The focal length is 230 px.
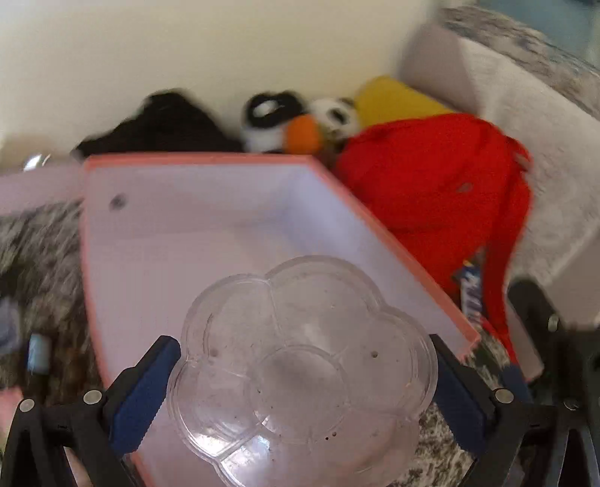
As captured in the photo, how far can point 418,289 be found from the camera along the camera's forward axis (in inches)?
10.75

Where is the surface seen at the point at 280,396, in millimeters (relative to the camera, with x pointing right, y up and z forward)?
(-7, -59, 92)

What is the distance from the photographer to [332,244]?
1.213ft

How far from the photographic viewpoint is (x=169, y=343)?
93 millimetres

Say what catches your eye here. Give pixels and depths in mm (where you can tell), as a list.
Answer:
- clear flower-shaped tray (302, 369)
- pink box (210, 240): 356 mm

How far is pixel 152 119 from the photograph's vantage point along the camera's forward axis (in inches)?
17.88

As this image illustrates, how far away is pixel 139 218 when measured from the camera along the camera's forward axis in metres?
0.285

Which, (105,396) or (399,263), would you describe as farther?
(399,263)

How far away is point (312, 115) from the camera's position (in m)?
0.554

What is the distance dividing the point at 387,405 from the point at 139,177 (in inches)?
11.91

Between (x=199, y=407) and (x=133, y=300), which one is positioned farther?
(x=133, y=300)

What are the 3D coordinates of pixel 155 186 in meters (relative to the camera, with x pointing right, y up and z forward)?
(-0.168, 0.074, 0.267)

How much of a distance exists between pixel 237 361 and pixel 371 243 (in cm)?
25.4

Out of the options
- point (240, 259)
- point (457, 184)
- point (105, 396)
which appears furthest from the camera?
point (457, 184)

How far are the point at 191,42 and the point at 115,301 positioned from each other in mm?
531

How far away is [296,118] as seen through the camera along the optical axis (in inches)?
19.73

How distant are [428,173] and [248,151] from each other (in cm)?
40.5

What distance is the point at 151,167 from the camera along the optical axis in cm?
24.7
